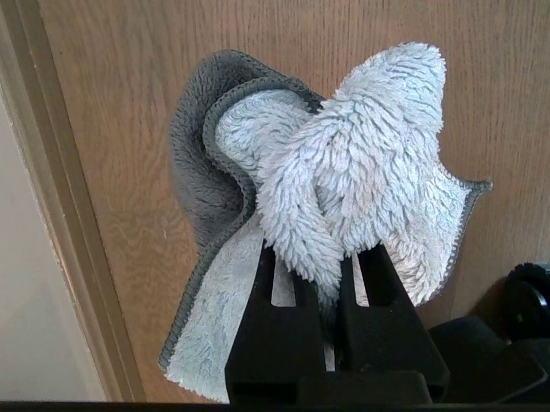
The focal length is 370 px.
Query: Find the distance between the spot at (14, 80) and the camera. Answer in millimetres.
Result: 370
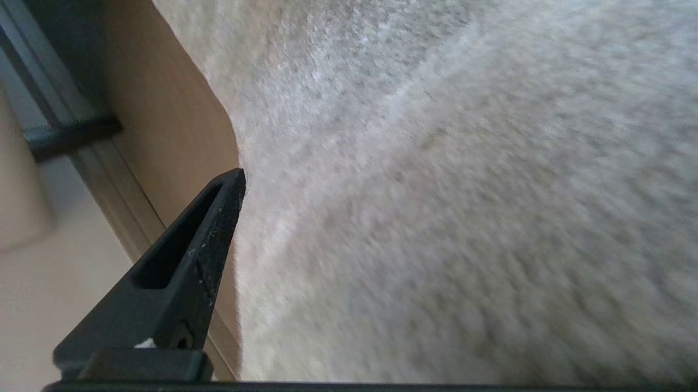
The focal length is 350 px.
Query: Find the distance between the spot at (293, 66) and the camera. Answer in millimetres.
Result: 245
